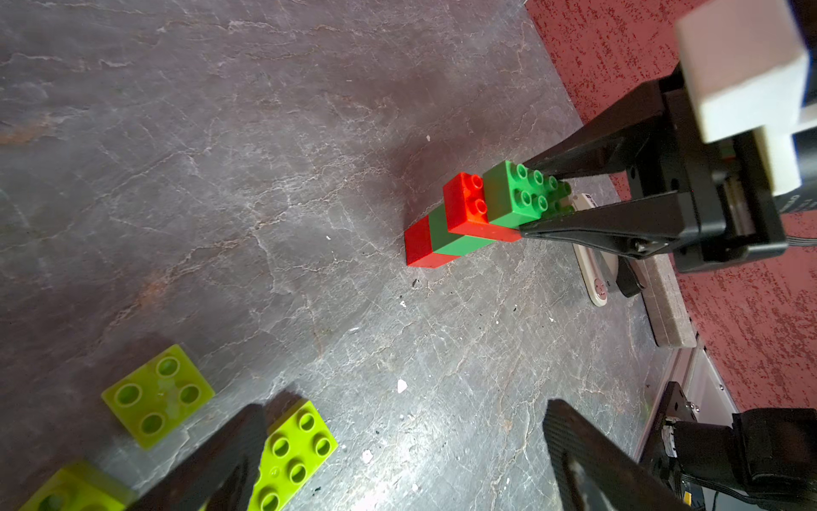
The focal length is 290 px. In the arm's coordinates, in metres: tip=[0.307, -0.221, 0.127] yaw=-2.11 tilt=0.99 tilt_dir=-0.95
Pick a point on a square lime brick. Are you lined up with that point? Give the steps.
Square lime brick: at (157, 396)
Going straight down, the gripper lands at: (313, 400)
Offset right in the picture ~ -0.079 m
Offset up in the picture ~ 0.004 m
Picture right, in the arm's axes = (cos(yaw), sin(yaw)) = (cos(-2.11), sin(-2.11)) = (-0.513, -0.858)
Picture up, in the arm's axes = (-sin(yaw), cos(yaw)) = (0.858, -0.513)
Move = offset right * picture right + offset up * picture up = -0.079 * (-0.513, -0.858) + 0.004 * (0.858, -0.513) = (0.044, 0.066) m
New position = tip + move = (0.307, -0.221) + (0.044, 0.066) = (0.351, -0.155) m
Length of the move = sqrt(0.044**2 + 0.066**2) = 0.079 m
Lined up (within 0.02 m)? 0.079 >= 0.02, so no
